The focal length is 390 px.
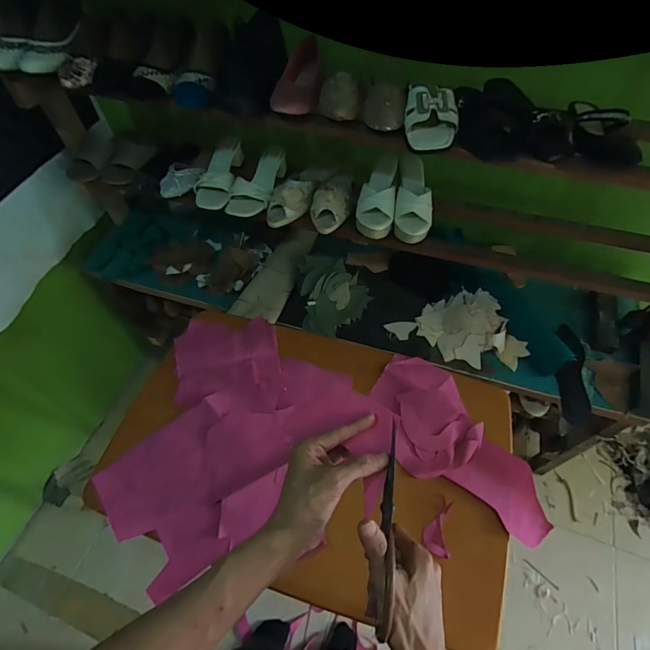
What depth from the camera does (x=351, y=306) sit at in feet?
3.40

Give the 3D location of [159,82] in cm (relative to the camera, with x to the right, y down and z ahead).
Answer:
(-31.0, -45.4, 73.1)

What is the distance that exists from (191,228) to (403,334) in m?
0.74

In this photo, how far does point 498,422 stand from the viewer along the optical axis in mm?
801

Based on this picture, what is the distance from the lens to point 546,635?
44.77 inches

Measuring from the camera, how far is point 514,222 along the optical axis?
0.94 m

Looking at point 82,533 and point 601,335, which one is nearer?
point 601,335

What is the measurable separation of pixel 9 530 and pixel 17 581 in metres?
0.17

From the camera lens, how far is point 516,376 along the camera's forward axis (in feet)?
3.16

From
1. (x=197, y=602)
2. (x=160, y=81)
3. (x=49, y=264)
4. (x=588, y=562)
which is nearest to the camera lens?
(x=197, y=602)

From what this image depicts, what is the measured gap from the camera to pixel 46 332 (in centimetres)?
120.1

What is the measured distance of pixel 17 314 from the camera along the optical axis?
3.556 feet

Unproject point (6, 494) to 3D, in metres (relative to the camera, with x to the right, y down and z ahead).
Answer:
(-0.992, 0.529, 1.219)

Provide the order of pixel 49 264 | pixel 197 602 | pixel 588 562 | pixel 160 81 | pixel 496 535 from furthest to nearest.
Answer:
pixel 588 562 → pixel 49 264 → pixel 160 81 → pixel 496 535 → pixel 197 602

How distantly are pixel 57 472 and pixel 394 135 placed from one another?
1.55 m

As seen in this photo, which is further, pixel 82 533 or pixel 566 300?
pixel 82 533

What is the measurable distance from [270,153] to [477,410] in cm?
77.6

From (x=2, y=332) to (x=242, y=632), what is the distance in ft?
3.56

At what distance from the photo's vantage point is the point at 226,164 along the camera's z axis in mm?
978

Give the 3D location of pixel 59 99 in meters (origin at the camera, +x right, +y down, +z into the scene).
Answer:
(-0.613, -0.520, 0.903)

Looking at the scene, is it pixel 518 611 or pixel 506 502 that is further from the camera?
pixel 518 611

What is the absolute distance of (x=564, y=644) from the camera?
112.4 centimetres

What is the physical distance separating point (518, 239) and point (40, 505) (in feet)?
5.94
